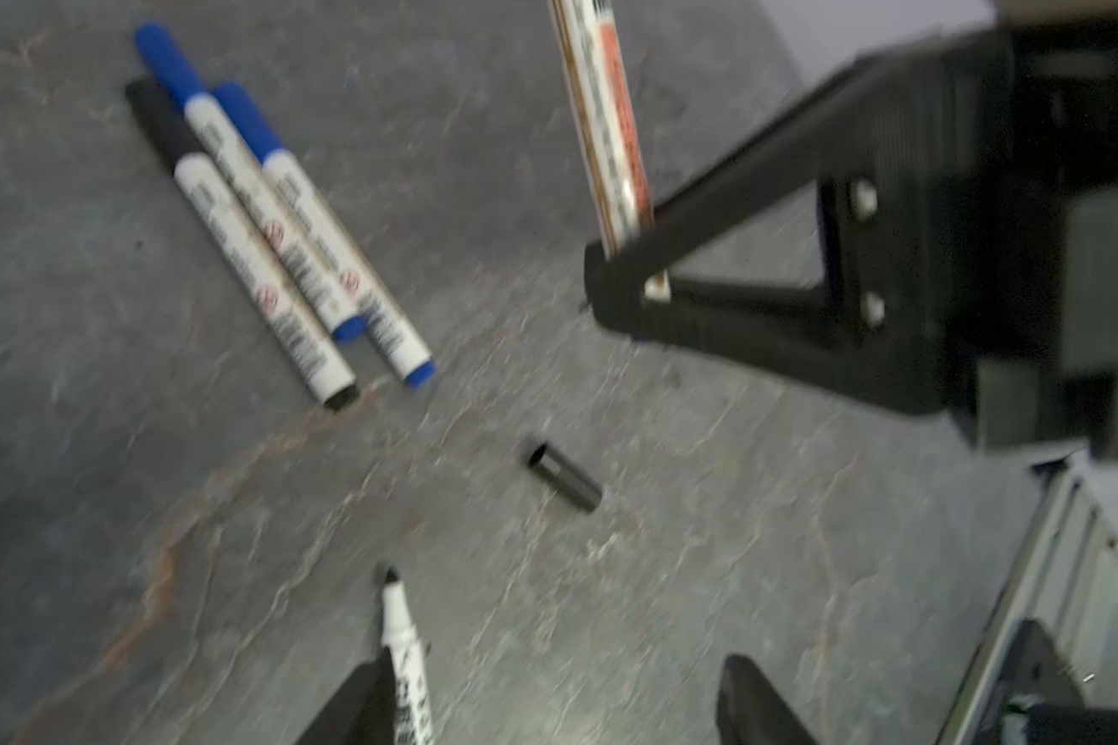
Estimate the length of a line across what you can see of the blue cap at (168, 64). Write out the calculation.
Actual span ≈ 3.3 cm
Edge pixels: (141, 27), (191, 97)
Apparent span = sqrt((191 - 141)^2 + (97 - 27)^2) = 86 px
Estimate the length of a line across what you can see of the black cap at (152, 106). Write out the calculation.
Actual span ≈ 3.3 cm
Edge pixels: (135, 79), (183, 156)
Apparent span = sqrt((183 - 135)^2 + (156 - 79)^2) = 91 px
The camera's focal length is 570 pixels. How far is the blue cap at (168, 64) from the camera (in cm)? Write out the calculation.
Distance from the camera = focal length * actual span / apparent span = 570 * 3.3 / 86 = 21.9 cm
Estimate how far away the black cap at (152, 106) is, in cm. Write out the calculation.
Distance from the camera = focal length * actual span / apparent span = 570 * 3.3 / 91 = 20.7 cm
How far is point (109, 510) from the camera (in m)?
0.18
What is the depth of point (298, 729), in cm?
18.1
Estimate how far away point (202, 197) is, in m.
0.21
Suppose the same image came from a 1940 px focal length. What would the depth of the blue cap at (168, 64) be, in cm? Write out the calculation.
Distance from the camera = focal length * actual span / apparent span = 1940 * 3.3 / 86 = 74.4 cm
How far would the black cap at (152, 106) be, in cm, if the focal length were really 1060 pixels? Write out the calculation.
Distance from the camera = focal length * actual span / apparent span = 1060 * 3.3 / 91 = 38.4 cm
